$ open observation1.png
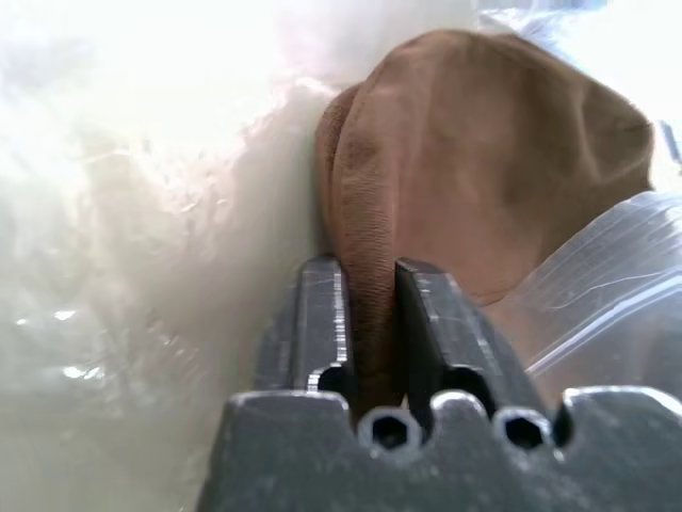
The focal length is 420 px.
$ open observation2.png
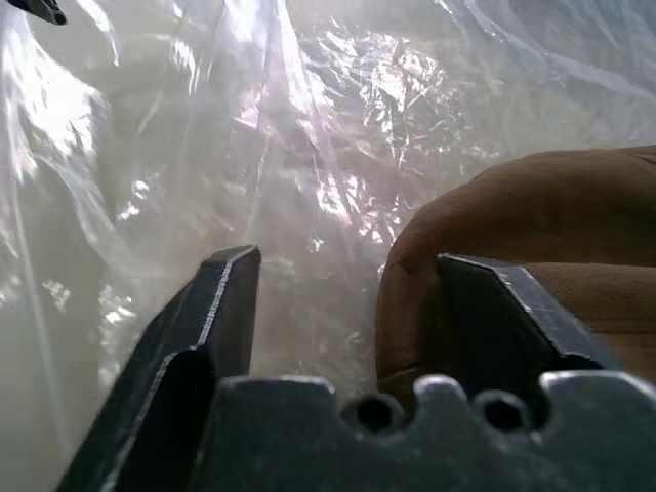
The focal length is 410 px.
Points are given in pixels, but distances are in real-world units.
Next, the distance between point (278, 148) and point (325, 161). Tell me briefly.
0.6 inches or so.
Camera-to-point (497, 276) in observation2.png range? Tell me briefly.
Roughly 3.0 inches from the viewpoint.
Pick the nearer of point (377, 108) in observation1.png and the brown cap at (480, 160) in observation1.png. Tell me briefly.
That would be point (377, 108) in observation1.png.
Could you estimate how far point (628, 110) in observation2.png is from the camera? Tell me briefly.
7.0 inches or so.
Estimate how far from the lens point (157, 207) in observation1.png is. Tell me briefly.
Around 3.5 inches.
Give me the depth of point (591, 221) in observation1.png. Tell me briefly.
That's 5.7 inches.
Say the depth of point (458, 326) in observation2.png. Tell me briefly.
Point (458, 326) in observation2.png sits about 3.6 inches away.
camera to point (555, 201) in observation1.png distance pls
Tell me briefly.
Maybe 5.6 inches.
